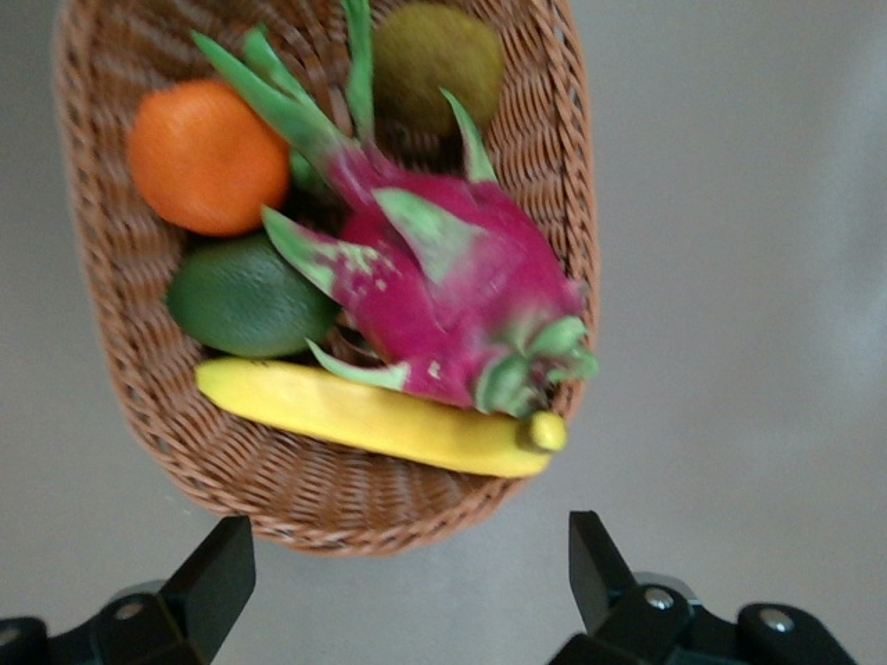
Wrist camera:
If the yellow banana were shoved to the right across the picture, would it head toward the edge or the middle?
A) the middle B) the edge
A)
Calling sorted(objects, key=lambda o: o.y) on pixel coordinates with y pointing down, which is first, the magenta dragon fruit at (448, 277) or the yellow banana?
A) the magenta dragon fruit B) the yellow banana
A)
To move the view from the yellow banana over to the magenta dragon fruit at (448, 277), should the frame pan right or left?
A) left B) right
B)
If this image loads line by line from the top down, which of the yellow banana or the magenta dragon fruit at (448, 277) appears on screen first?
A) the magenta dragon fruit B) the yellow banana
A)
